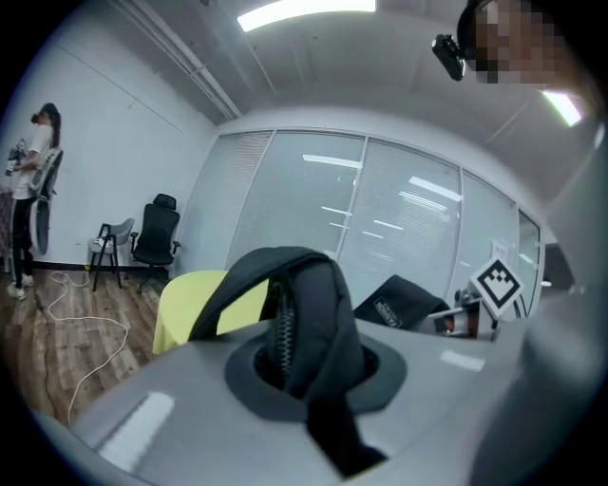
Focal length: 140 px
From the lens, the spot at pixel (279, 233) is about 1.38 meters away.
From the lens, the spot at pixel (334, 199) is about 1.31 meters away.
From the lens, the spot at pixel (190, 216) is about 1.75 meters away.
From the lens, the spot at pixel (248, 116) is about 1.78 meters away.
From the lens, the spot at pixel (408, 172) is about 1.18 meters away.
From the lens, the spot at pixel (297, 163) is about 1.45 meters away.
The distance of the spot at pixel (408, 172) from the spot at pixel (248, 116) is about 2.44 meters.
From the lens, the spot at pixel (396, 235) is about 1.15 meters away.
